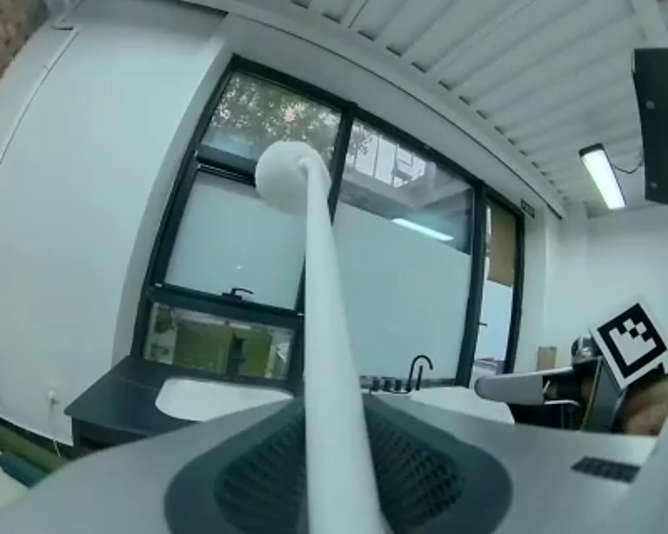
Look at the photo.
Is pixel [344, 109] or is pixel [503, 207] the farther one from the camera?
pixel [503, 207]

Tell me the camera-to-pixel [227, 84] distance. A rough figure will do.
~7 feet

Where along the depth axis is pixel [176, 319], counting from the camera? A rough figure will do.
~6 feet

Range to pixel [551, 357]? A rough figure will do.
~13 feet

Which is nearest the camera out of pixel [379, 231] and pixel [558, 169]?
pixel [379, 231]

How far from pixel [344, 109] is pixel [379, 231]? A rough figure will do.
~5 feet

